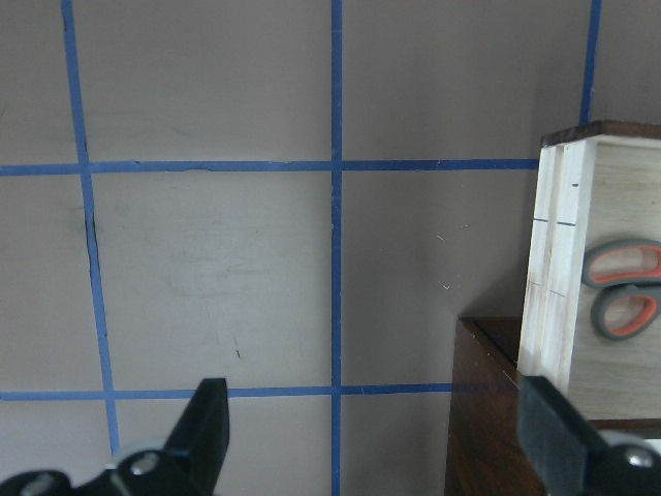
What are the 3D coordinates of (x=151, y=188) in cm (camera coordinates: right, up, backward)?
(-17.5, 5.4, -45.0)

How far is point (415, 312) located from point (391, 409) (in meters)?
0.111

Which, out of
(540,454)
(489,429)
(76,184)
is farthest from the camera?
(76,184)

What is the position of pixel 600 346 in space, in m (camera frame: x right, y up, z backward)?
(0.205, -0.078, -0.377)

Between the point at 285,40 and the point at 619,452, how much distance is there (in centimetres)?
41.5

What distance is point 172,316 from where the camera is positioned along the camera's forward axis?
0.478 metres

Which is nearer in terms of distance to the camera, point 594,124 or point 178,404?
point 594,124

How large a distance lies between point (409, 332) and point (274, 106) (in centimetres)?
25.8

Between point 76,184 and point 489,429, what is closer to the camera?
point 489,429

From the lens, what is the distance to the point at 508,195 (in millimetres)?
469

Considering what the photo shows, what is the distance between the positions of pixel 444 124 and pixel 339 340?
0.235 meters

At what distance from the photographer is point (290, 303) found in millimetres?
482

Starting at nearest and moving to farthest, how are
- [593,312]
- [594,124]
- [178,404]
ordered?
[594,124], [593,312], [178,404]

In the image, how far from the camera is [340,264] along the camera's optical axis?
47.5cm

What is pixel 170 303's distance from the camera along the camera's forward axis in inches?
18.71

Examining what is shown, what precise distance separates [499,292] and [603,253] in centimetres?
14.0

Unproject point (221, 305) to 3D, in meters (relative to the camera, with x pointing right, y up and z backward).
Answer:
(-0.116, -0.058, -0.479)

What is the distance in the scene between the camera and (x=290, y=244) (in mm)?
469

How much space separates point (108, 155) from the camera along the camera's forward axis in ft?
1.454

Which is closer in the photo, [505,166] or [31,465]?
[505,166]

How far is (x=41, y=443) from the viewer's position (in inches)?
19.73

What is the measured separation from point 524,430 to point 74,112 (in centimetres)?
45.3

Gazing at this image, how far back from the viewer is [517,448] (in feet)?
1.149
